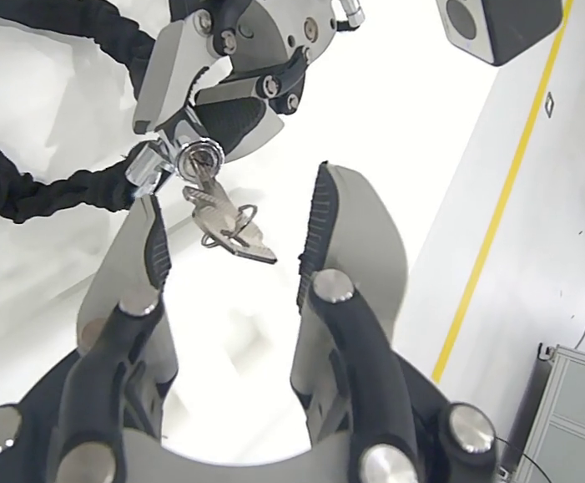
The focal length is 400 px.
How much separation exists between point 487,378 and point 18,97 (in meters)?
2.552

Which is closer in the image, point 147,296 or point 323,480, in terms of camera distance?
point 323,480

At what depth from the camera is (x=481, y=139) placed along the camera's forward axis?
184.2cm

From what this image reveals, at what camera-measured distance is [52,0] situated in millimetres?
208

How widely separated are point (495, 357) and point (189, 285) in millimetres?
2429

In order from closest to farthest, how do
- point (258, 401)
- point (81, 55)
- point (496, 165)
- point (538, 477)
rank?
point (81, 55), point (258, 401), point (496, 165), point (538, 477)

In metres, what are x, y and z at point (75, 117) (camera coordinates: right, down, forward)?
(-0.145, -0.081, 0.245)

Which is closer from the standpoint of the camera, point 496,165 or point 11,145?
point 11,145

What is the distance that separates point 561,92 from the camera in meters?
2.367

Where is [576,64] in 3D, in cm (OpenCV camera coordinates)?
(176.7, -108.8, 246.6)

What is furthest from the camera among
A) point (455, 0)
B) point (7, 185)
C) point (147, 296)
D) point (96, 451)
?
point (7, 185)

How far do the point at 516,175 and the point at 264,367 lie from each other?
7.183 ft

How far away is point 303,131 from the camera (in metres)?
0.364

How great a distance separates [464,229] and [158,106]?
1898 mm

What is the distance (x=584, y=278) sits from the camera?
10.397 ft

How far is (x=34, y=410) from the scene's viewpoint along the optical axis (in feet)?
0.227

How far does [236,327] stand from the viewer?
31.8 cm

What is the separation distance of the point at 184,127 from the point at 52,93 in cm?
14.6

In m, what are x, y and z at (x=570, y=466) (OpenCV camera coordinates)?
(1.581, 1.284, 2.438)

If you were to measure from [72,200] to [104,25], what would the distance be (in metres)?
0.107

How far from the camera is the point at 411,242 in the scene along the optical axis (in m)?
0.499

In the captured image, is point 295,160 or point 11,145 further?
point 295,160

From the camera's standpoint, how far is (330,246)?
0.101 meters
